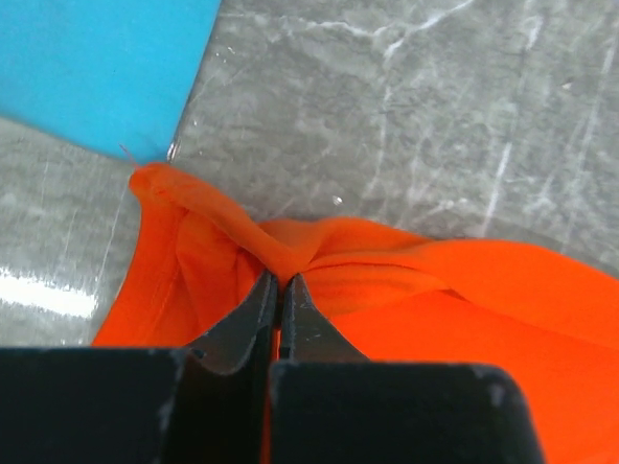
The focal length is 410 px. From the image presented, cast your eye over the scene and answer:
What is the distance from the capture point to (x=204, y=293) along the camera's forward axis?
237 mm

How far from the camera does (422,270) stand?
304mm

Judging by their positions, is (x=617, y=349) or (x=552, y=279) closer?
(x=552, y=279)

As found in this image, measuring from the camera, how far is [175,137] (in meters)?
0.254

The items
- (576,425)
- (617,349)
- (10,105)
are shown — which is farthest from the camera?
(576,425)

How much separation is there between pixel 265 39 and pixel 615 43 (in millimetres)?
347

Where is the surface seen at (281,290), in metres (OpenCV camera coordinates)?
(-0.009, 0.018, 0.128)

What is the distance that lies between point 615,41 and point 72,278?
0.504 metres

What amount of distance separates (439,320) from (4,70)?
1.100 ft

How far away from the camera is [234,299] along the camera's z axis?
238 mm

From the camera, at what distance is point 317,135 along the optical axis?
290 millimetres

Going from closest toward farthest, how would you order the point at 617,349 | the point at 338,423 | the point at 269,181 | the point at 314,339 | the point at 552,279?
the point at 338,423
the point at 314,339
the point at 269,181
the point at 552,279
the point at 617,349

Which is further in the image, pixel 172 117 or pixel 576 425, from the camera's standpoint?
pixel 576 425

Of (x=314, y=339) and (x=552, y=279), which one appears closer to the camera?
(x=314, y=339)

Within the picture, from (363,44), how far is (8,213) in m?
0.252

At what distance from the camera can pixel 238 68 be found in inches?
10.34

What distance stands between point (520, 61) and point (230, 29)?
0.817ft

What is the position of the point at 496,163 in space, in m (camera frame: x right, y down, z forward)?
(0.162, -0.060, 0.357)

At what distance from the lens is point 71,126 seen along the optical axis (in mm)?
216

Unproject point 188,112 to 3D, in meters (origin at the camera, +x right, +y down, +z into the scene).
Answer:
(-0.076, -0.075, 0.255)

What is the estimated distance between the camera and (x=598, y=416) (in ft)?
1.485

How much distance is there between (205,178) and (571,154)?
34.4 centimetres

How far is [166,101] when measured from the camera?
0.759 feet
